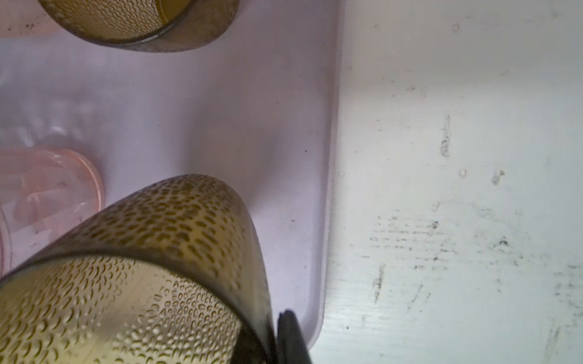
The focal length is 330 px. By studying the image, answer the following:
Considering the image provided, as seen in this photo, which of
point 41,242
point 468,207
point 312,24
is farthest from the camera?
point 468,207

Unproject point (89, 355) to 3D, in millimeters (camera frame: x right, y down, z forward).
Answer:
(-66, 52, 113)

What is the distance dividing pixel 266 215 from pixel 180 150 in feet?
0.201

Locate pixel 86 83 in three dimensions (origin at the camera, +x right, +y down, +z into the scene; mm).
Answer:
(-122, -55, 186)

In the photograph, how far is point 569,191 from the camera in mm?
188

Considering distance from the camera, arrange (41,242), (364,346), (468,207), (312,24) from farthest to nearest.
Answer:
(364,346) > (468,207) > (312,24) > (41,242)

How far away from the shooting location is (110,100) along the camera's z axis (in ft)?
0.615

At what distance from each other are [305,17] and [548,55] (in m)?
0.125

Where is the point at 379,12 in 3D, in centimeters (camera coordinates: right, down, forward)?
(4.7, -8.5, 17.2)

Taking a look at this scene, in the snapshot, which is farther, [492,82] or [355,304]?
[355,304]

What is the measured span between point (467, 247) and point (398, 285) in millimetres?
43

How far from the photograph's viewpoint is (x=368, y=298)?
208 mm

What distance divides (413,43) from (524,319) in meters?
0.155

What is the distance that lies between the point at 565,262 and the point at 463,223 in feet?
0.183

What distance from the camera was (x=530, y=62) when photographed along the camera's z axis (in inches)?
6.86

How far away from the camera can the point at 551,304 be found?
20.2 centimetres

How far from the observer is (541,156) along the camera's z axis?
7.25 inches

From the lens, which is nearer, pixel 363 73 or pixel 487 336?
pixel 363 73

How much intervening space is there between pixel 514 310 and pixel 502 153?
0.083m

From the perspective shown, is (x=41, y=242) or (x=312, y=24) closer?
(x=41, y=242)

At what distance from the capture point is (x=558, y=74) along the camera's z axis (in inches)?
6.88

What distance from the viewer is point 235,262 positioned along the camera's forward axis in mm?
90

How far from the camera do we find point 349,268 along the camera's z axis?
0.670ft
